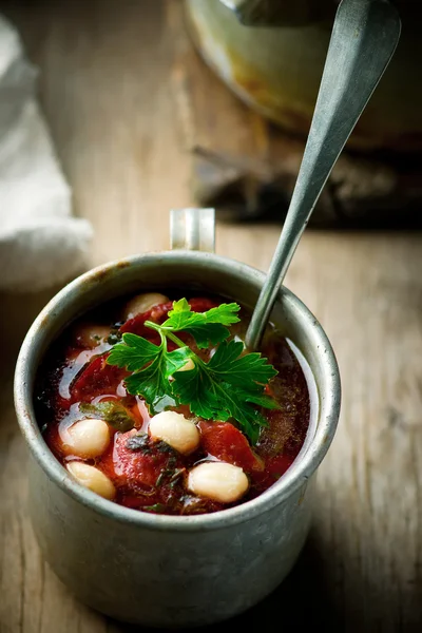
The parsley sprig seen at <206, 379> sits 36.3 centimeters from the camera.
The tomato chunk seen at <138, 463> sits 35.6 centimeters from the camera.
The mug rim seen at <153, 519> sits 33.2 centimeters from the camera.
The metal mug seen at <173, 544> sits 34.1 centimeters from the camera.
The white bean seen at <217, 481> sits 35.2 centimeters from the camera.
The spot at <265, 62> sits 44.9 centimeters from the camera.
